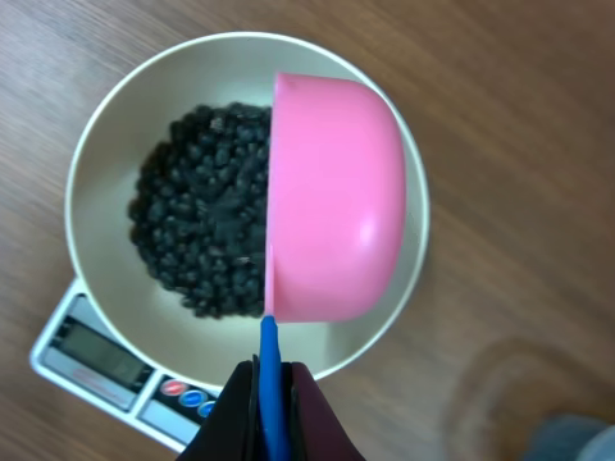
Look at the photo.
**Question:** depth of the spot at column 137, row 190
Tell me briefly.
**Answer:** About 22.7 cm from the camera.

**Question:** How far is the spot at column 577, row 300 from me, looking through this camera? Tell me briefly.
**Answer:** Maybe 34.2 cm.

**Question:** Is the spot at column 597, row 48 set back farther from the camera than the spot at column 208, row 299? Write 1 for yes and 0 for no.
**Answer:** 1

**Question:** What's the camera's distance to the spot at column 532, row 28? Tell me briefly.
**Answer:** About 33.4 cm.

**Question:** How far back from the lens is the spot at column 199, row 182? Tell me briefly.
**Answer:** I'd say 23.2 cm.

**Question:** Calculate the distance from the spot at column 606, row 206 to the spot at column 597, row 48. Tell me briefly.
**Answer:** It comes to 12.6 cm.

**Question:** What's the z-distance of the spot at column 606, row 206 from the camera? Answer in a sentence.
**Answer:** The camera is 34.6 cm from the spot at column 606, row 206.

